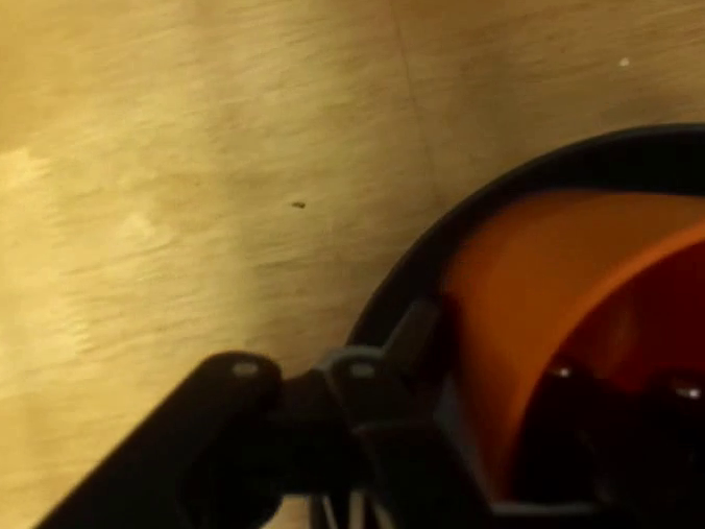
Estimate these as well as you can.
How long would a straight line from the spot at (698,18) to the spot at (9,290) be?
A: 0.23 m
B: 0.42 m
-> A
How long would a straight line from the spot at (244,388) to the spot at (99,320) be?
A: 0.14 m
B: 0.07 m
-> A
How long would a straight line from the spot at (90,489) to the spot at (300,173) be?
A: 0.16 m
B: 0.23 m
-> A
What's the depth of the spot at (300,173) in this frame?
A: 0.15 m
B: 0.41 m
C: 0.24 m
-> C
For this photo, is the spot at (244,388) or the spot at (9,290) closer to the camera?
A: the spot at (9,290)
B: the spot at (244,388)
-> B
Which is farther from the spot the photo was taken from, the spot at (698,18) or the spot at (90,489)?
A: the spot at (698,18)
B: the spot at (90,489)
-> A
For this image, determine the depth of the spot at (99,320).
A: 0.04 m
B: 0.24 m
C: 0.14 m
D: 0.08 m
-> B
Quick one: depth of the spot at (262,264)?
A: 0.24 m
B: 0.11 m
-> A
